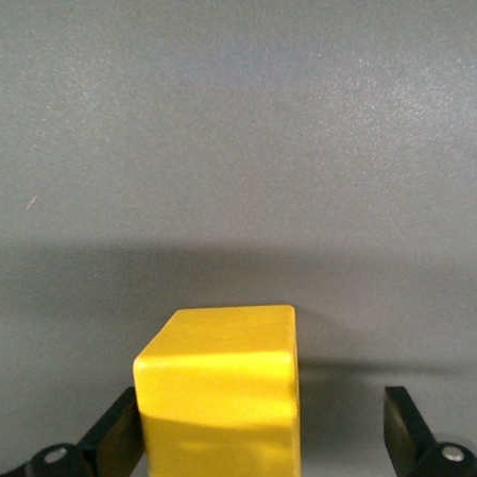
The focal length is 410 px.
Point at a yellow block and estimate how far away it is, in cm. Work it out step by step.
Pixel: (215, 377)
Opposite edges: (138, 403), (297, 396)
Size in pixels = sqrt((297 - 138)^2 + (403 - 396)^2) = 159 px
Actual size: about 4.8 cm
Distance from the camera = focal length * actual size / size in pixels = 410 * 4.8 / 159 = 12.4 cm
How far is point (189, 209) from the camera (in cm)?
16.5
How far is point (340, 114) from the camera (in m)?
0.159
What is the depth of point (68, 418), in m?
0.181
